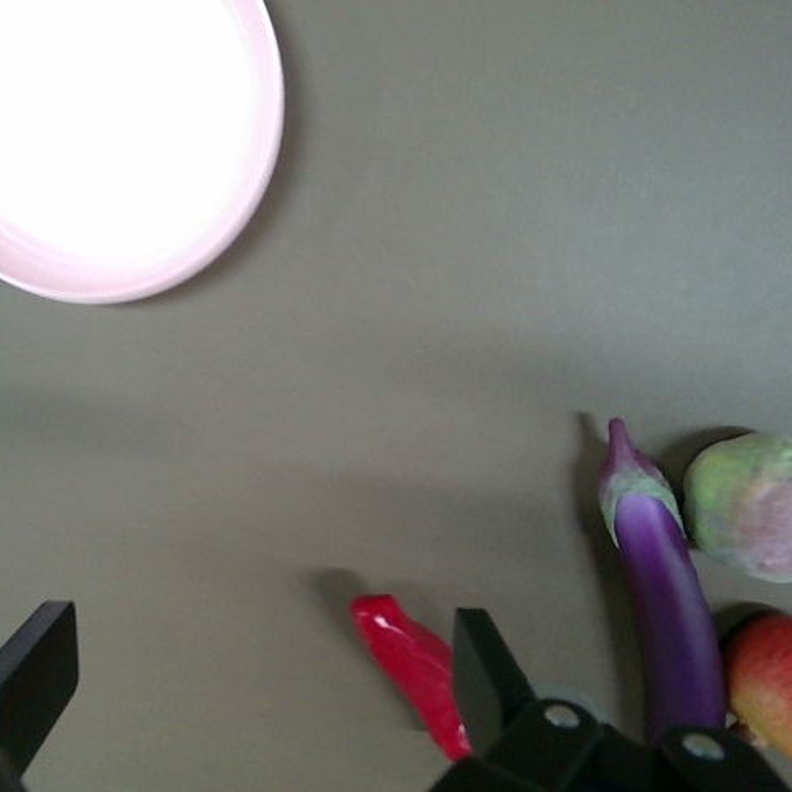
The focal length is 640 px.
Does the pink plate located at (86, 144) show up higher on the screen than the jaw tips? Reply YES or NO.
YES.

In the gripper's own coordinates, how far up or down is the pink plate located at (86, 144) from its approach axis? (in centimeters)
Go 18.3 centimeters up.

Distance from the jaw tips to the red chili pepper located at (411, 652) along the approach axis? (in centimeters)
18.2 centimeters along the approach axis.

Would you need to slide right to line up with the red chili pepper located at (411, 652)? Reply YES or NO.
YES

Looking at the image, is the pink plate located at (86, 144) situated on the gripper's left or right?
My answer: left.

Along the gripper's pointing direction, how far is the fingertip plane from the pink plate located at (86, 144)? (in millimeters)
Estimated 186 millimeters.

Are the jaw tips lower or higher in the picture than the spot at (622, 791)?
In the picture, the jaw tips appear higher than the spot at (622, 791).

